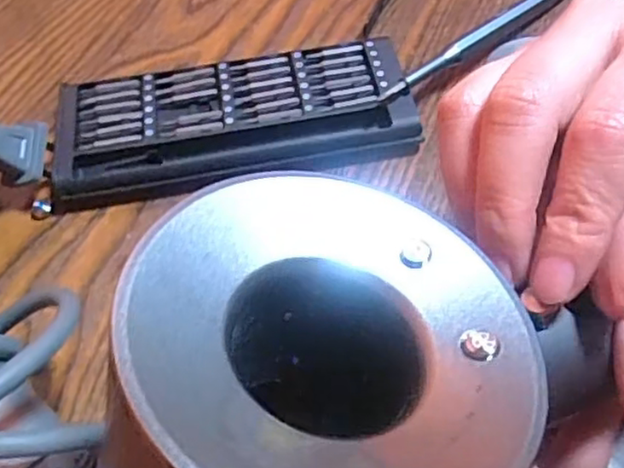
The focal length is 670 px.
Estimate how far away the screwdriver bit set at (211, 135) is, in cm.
30.1
